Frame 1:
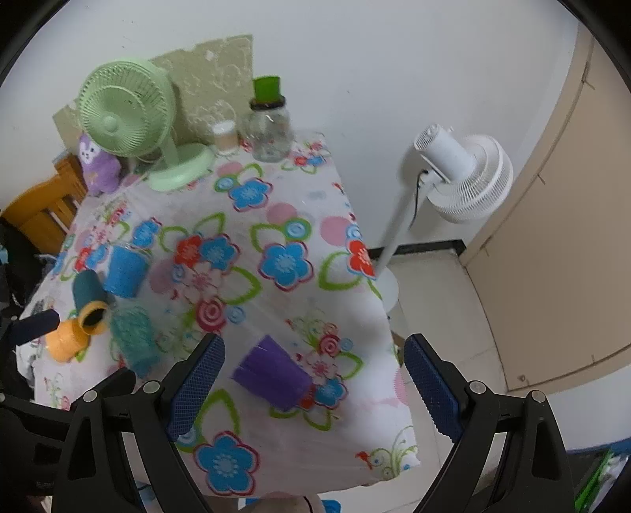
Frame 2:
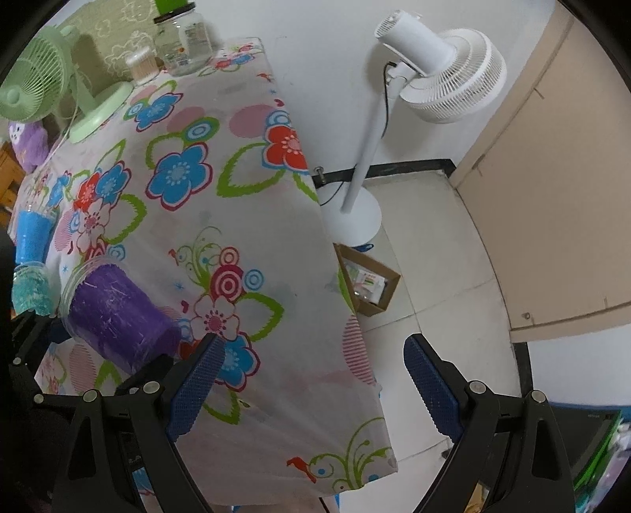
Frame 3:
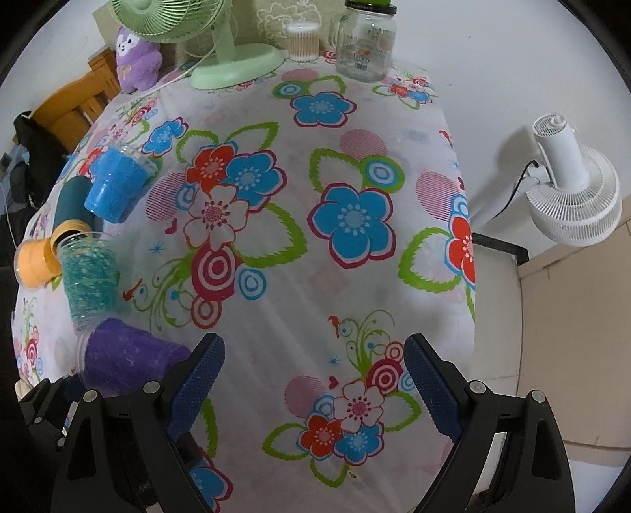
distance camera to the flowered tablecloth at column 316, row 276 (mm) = 197
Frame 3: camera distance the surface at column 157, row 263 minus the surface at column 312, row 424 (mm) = 39
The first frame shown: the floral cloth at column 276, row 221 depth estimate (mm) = 399
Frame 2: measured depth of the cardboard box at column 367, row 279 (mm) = 876
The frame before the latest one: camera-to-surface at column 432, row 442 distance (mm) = 750
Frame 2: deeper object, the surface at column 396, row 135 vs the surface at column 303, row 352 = surface at column 396, row 135
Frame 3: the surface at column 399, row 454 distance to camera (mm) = 151
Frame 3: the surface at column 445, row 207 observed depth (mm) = 219
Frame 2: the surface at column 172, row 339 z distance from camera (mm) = 145
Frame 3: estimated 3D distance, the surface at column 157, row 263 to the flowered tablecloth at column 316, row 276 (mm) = 155
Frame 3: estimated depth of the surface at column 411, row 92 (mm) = 284
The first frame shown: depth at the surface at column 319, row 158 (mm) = 500
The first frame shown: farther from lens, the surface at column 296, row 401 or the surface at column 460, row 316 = surface at column 460, row 316
